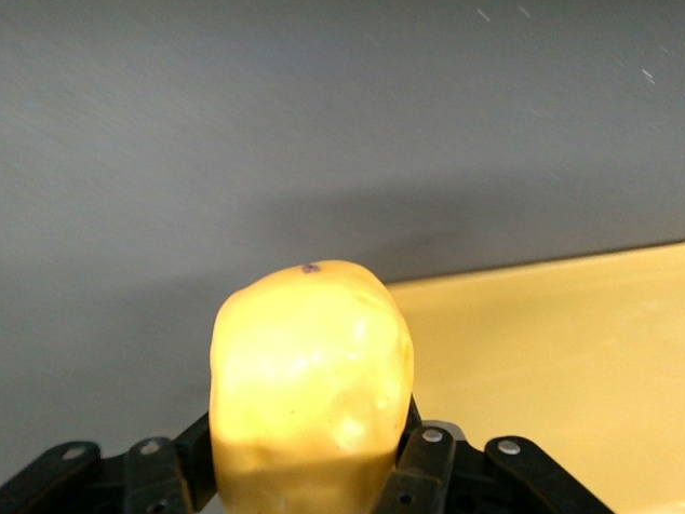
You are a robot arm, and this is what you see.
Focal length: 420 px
(1) checking depth order, the potato at pixel [312, 379] or the tray at pixel [560, 342] nearer the camera?
Solution: The potato, it seems.
(2) Quick one: depth of the spot at [128, 188]?
Solution: That's 8.5 inches.
(3) distance from camera to the spot at [607, 353]?
Solution: The depth is 9.5 inches.
(4) Q: distance between the potato at pixel [312, 379] and the spot at [393, 342]?
Solution: 1.1 inches
(5) Is the spot at [393, 342] or the spot at [413, 154] the nearer one?
Solution: The spot at [393, 342], by the look of it.
(6) What's the depth of the spot at [384, 234] in this frame?
Solution: Approximately 9.4 inches.
(7) depth of the spot at [482, 341]
Solution: Somewhere near 8.3 inches.
